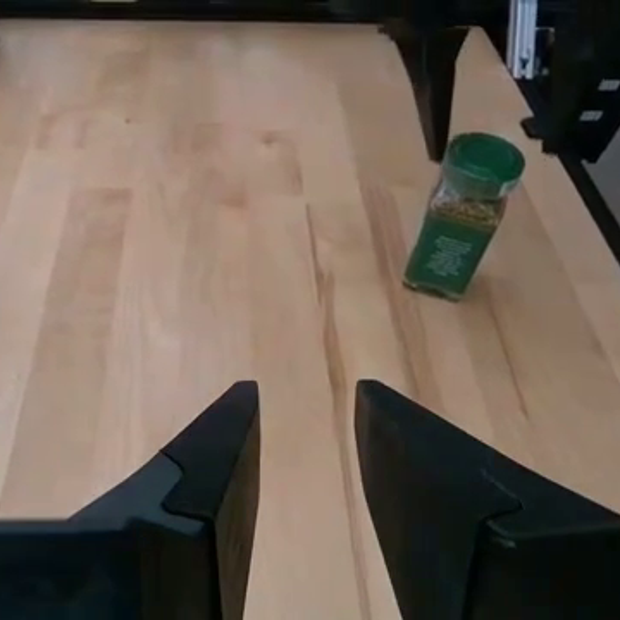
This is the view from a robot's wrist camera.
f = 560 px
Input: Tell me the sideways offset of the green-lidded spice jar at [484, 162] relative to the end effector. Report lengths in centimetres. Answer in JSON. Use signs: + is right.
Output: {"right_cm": 12}
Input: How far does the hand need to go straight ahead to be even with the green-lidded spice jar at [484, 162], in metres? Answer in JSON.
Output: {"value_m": 0.23}
